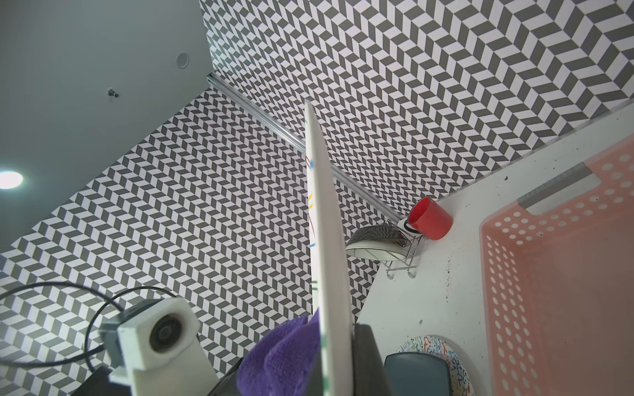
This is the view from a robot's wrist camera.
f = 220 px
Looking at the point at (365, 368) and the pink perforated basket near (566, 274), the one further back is the pink perforated basket near (566, 274).
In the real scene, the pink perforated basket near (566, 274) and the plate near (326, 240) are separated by 37.6 cm, point to point.
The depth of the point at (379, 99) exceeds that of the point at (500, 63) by 17.8 cm.
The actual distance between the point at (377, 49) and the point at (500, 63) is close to 23.6 cm.
